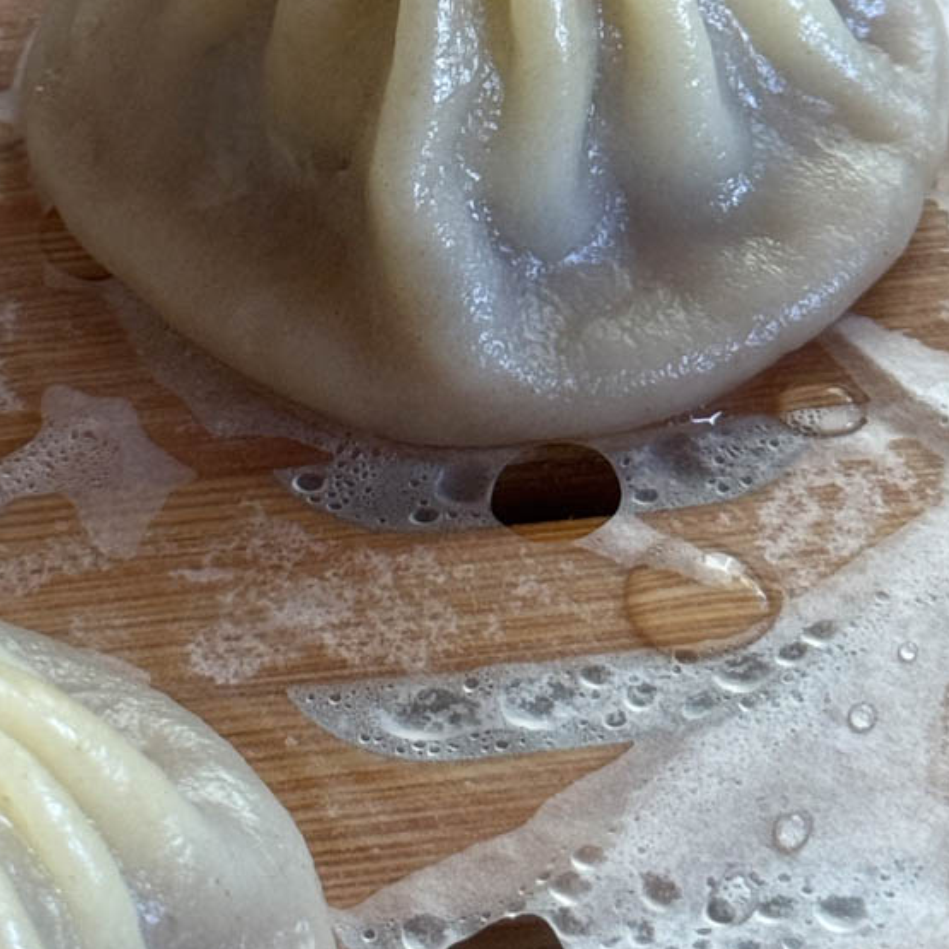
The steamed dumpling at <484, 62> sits 9 in from the camera.
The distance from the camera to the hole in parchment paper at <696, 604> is 9 in.
